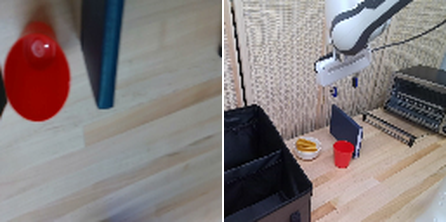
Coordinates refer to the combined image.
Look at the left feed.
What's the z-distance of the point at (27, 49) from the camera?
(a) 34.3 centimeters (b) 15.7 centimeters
a

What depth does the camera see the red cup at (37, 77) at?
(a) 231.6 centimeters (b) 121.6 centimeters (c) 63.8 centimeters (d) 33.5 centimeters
d

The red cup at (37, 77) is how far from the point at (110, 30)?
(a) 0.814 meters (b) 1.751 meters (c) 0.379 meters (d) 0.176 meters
d

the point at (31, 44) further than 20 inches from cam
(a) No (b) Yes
a

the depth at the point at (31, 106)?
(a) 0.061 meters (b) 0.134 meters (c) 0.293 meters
c

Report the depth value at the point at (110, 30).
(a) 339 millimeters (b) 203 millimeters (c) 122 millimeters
b

